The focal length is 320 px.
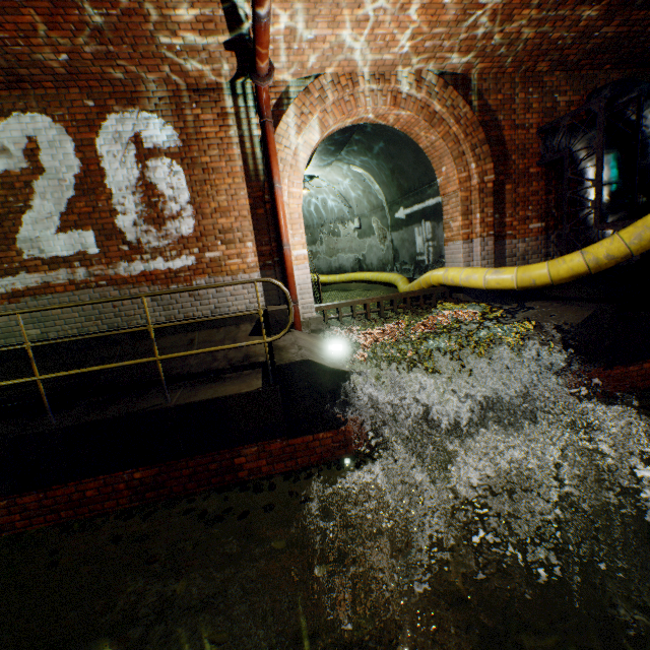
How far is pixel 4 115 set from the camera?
488cm

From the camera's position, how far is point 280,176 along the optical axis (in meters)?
5.64

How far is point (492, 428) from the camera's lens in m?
5.04

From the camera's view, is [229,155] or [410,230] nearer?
[229,155]

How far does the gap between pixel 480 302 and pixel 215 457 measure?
569 centimetres

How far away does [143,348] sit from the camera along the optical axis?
5.45 metres

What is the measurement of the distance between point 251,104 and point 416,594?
8.60m

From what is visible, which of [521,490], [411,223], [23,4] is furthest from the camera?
[411,223]

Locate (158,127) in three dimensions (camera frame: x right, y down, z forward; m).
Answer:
(-2.70, -3.21, 5.28)

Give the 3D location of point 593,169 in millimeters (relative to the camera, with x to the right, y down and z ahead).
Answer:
(4691, -2723, 5676)

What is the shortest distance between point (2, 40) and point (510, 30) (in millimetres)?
7237

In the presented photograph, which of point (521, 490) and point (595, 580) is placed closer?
point (521, 490)

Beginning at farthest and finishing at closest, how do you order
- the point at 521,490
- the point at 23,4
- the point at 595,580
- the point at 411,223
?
the point at 411,223
the point at 595,580
the point at 521,490
the point at 23,4

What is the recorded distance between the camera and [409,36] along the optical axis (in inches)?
198

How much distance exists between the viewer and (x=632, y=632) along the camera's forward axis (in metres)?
5.01

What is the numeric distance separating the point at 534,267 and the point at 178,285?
6.06m

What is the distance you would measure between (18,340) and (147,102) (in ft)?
14.6

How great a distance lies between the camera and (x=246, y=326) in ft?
19.2

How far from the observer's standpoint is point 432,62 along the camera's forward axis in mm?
5621

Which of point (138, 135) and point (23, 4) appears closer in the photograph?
point (23, 4)

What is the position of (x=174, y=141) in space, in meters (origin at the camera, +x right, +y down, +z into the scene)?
(-2.48, -3.02, 5.35)

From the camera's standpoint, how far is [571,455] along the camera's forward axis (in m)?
5.19

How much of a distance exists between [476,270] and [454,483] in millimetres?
3724
